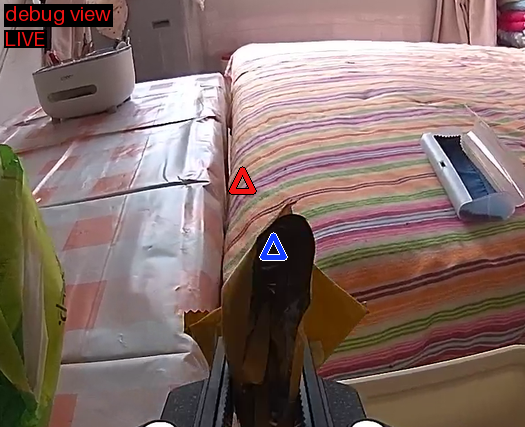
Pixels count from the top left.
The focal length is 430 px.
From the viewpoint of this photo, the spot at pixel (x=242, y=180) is 0.492 m away.
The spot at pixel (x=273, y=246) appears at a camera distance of 0.092 m.
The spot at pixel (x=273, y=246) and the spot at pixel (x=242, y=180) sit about 0.403 m from each other.
